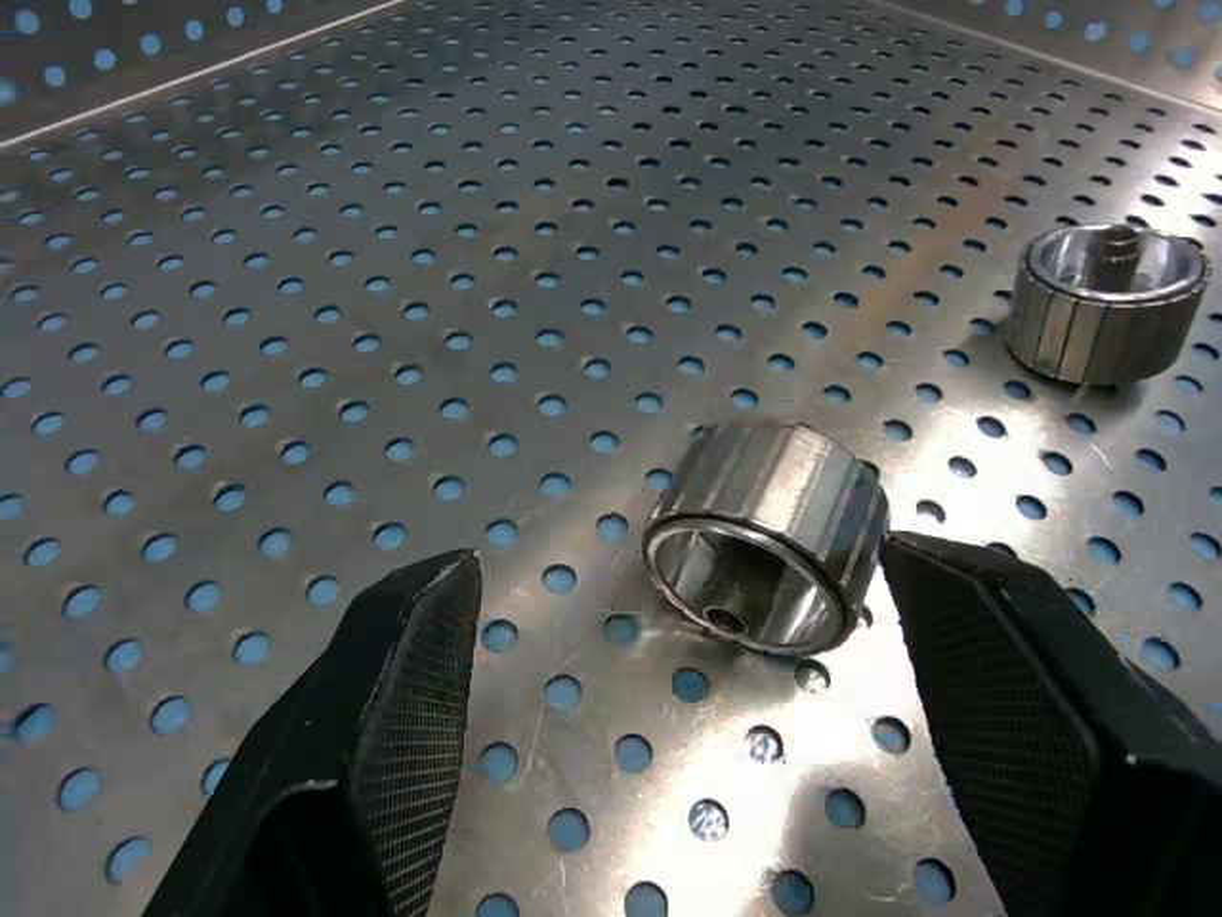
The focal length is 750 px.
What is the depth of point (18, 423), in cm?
17.9
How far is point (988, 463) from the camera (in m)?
0.17
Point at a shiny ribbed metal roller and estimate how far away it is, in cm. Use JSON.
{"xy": [1104, 295], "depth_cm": 17.1}
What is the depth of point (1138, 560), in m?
0.15
